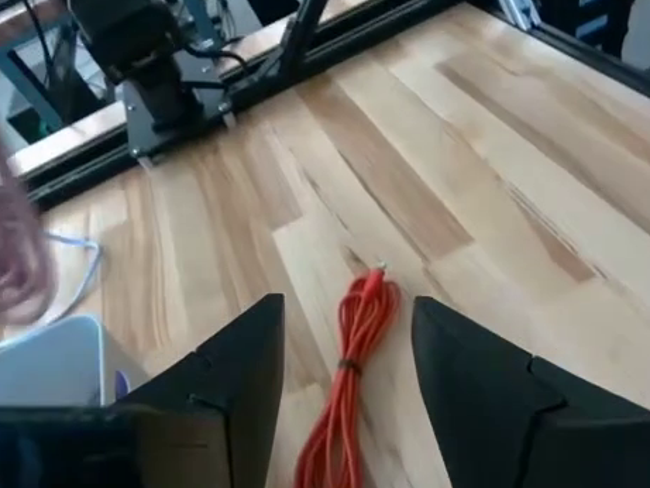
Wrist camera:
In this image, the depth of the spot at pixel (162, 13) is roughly 0.436 metres.
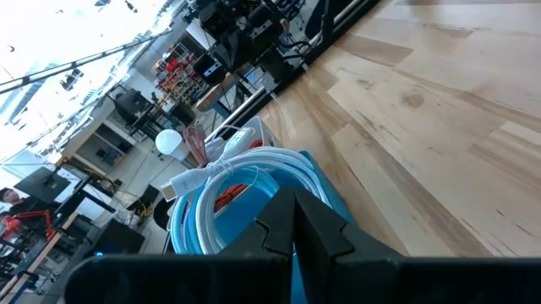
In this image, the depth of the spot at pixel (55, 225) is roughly 3.444 metres.
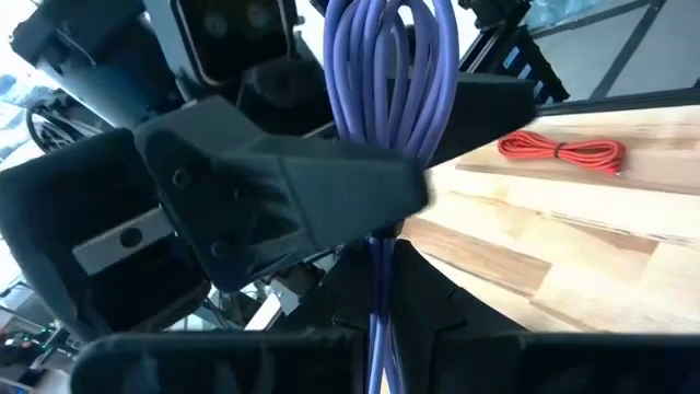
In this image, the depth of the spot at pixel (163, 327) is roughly 0.112 metres.
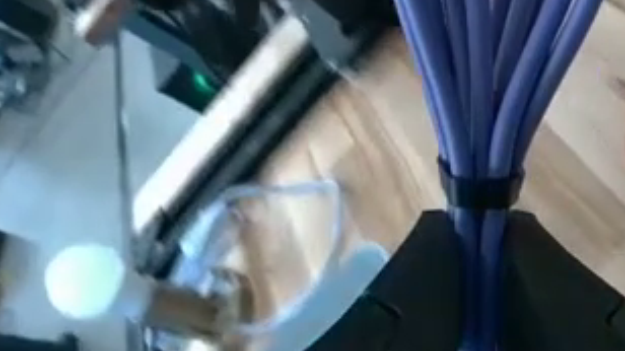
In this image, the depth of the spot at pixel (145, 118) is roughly 3.669 metres.
